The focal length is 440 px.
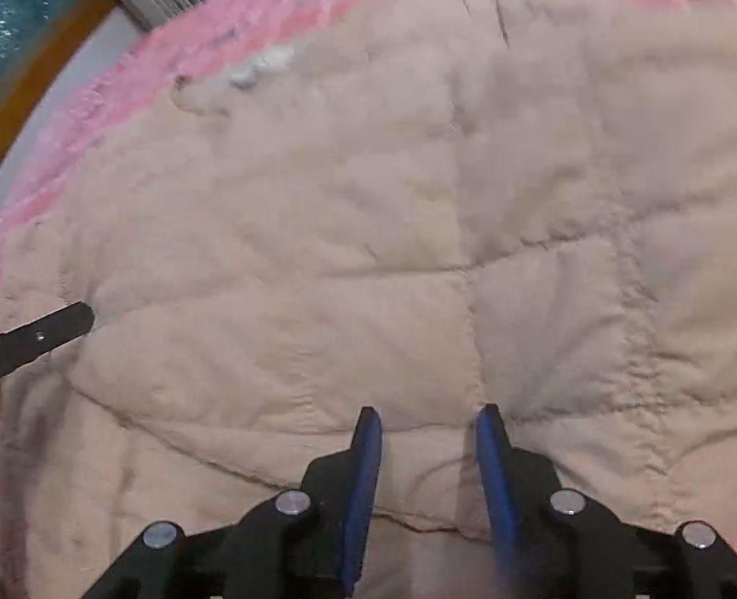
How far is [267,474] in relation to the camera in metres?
0.138

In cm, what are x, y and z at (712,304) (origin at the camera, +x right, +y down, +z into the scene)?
(8.7, 0.1, 8.7)

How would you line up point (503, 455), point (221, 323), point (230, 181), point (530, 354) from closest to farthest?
1. point (503, 455)
2. point (530, 354)
3. point (221, 323)
4. point (230, 181)

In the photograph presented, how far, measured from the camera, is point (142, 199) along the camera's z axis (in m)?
0.257

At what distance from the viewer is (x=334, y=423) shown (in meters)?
0.134

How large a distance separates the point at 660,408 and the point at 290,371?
4.60 inches

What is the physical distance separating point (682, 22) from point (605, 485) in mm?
214

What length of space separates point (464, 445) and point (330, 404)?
0.150 feet

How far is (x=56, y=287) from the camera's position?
0.904 feet

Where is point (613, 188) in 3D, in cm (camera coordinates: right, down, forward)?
(7.5, -3.6, 11.9)

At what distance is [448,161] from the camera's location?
0.507 feet

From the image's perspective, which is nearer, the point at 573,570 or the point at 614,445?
the point at 573,570

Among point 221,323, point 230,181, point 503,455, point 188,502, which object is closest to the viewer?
point 503,455

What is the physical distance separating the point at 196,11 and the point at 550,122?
56.7 cm

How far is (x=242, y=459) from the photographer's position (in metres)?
0.145

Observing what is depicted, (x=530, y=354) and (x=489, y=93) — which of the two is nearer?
(x=530, y=354)

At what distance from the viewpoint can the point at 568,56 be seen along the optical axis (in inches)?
5.89

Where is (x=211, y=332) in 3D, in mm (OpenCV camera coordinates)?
(-67, 13, 177)

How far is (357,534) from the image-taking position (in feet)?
0.253

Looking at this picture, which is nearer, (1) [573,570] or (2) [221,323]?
(1) [573,570]

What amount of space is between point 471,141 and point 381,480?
0.121 metres

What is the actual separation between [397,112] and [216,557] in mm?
174

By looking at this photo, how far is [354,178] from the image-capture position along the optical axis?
0.173 metres
